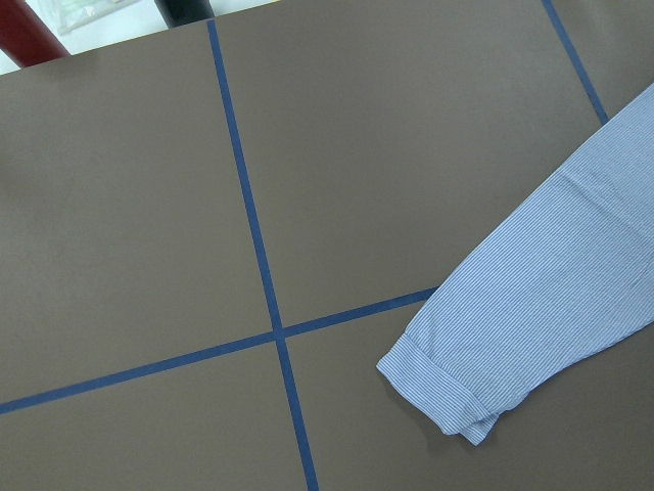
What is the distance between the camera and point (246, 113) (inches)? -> 21.7 in, roughly.
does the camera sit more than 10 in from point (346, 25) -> yep
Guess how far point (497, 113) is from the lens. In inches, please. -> Roughly 21.0 in from the viewpoint.
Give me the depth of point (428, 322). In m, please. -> That's 0.471 m.
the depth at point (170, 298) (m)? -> Maybe 0.496 m.
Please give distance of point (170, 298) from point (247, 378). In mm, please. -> Just about 118 mm.
